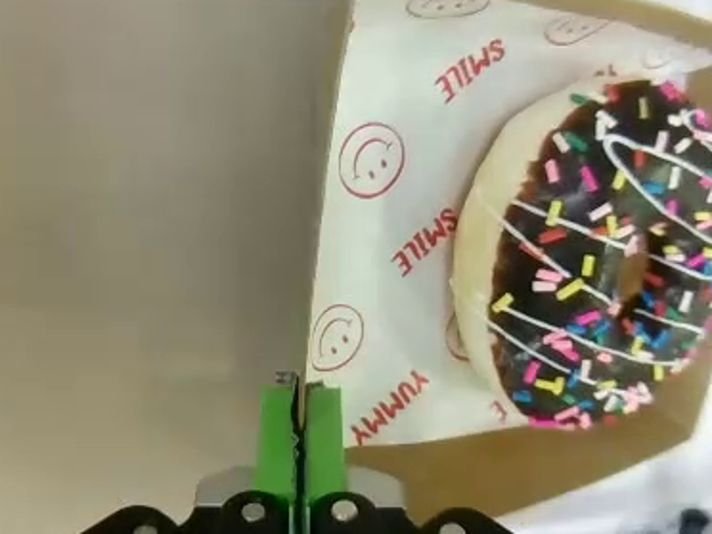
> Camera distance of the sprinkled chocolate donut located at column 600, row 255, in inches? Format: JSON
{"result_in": 6.5}
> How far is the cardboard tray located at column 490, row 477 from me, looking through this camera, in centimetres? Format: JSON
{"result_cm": 19.8}
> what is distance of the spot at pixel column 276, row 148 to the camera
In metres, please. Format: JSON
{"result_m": 0.236}
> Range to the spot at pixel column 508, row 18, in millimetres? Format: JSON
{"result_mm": 162}
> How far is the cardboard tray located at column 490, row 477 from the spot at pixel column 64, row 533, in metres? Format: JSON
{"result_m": 0.209}
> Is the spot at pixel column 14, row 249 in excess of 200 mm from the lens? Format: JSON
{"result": true}
